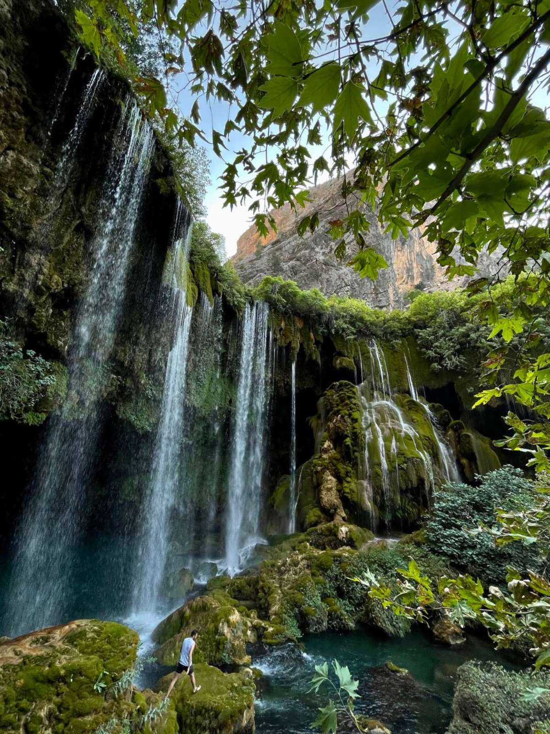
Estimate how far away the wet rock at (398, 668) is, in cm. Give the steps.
Endpoints: (385, 662), (408, 673)
Physical size ≈ 38.8 cm
Size in the image = √((408 - 385)² + (673 - 662)²) = 25 px
Focal length ≈ 340 px
Distance from the camera = focal length · physical size / size in the image = 340 · 38.8 / 25 = 527.7 cm
